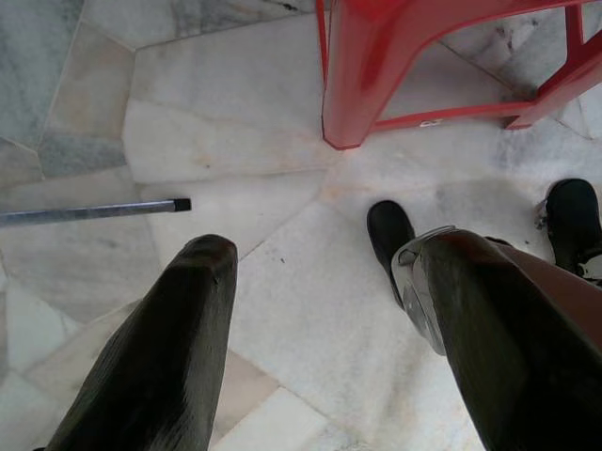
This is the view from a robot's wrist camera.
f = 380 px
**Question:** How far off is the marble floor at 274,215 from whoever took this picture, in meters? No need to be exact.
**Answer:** 0.66 m

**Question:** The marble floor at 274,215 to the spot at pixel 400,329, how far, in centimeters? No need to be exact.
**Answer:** 29 cm

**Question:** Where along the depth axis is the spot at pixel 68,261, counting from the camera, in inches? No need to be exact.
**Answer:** 28 in

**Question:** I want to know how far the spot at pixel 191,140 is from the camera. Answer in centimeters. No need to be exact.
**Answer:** 66 cm

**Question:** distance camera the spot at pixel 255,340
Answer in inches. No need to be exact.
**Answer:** 27 in

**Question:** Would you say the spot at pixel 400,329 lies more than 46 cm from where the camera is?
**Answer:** yes

